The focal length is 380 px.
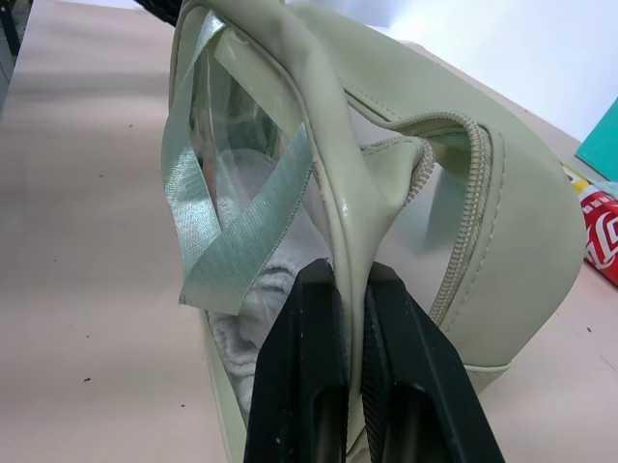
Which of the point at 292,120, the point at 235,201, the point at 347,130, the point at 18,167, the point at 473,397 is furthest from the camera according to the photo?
the point at 18,167

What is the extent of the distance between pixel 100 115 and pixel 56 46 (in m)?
0.18

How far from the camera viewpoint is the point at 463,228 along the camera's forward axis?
0.09 meters

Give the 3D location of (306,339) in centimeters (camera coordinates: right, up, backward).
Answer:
(0.1, -1.8, -6.4)

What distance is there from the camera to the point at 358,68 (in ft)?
0.42

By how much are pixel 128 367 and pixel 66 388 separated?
28 millimetres

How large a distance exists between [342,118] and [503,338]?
7.4cm

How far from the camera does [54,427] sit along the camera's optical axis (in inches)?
6.57

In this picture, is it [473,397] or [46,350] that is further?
[46,350]

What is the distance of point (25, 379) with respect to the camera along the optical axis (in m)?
0.18

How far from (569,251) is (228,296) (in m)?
0.11

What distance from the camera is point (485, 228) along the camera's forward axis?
8.7cm

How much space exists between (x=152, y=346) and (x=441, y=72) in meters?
0.19

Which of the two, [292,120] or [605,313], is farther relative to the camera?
[605,313]

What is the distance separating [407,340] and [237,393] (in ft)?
0.46

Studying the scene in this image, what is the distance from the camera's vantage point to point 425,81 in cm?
12.2

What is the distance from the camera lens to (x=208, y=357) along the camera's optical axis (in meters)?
0.20

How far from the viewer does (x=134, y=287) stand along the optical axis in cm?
23.1

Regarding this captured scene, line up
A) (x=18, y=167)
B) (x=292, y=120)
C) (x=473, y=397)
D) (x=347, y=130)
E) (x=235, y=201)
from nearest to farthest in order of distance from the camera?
(x=473, y=397) → (x=347, y=130) → (x=292, y=120) → (x=235, y=201) → (x=18, y=167)

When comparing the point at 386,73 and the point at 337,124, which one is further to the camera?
the point at 386,73

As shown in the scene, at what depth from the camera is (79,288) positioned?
22.2 cm

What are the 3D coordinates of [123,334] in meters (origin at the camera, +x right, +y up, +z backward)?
(-0.097, -0.056, -0.206)

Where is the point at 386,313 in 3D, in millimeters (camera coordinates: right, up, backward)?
(15, -15, -69)
